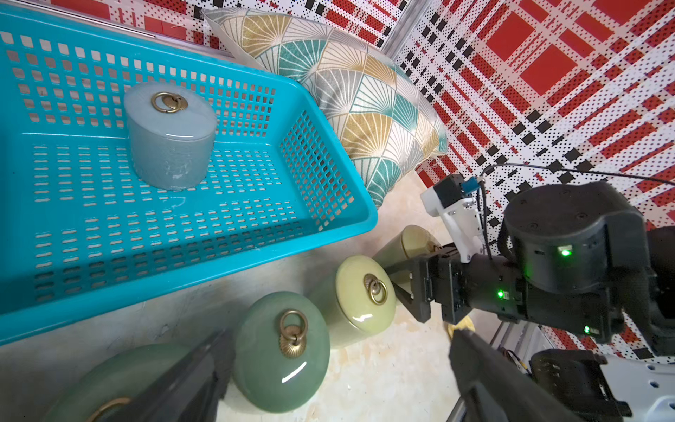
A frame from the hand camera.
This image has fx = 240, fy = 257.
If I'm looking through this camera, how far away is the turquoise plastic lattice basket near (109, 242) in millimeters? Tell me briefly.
231 mm.
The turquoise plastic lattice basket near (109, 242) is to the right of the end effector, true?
no
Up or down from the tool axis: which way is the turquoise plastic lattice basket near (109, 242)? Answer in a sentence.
Move the gripper down.
